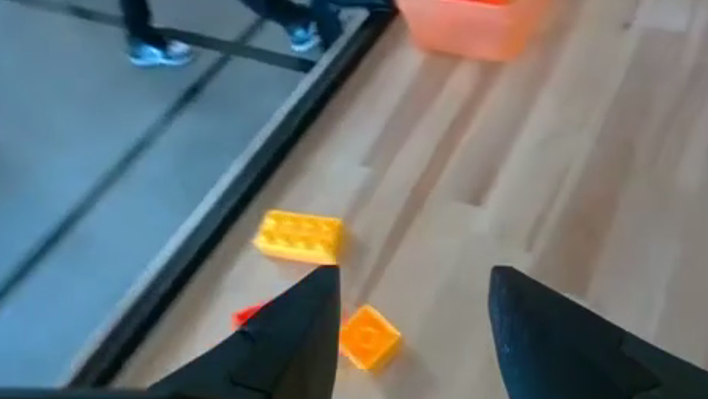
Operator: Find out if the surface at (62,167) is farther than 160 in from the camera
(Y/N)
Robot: N.
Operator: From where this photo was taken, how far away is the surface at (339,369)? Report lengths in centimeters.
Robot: 34.3 cm.
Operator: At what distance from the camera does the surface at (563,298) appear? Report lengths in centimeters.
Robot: 8.7 cm.
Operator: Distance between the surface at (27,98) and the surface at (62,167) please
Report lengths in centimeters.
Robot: 62.1 cm.
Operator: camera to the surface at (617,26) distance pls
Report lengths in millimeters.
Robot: 472 mm.
